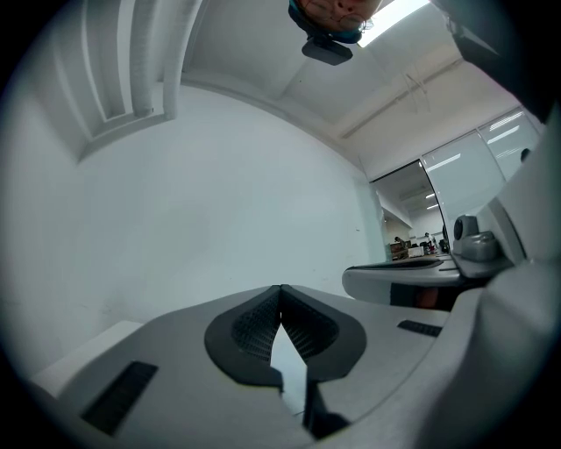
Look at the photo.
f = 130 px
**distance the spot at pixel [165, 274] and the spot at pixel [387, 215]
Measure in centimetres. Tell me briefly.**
Going straight from the spot at pixel [165, 274] to the spot at pixel [387, 215] covers 293.1 cm.

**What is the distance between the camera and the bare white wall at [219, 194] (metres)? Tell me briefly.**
Measured from the camera, the bare white wall at [219, 194] is 0.628 m away.

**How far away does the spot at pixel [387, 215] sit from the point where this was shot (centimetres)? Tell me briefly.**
The distance from the camera to the spot at pixel [387, 215] is 202.7 cm.

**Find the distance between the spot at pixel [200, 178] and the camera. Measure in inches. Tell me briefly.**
In this image, the depth of the spot at pixel [200, 178] is roughly 23.1 in.

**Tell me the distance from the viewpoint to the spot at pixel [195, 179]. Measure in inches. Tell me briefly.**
Seen from the camera, the spot at pixel [195, 179] lies at a depth of 22.6 in.

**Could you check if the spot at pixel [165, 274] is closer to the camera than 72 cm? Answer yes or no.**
yes

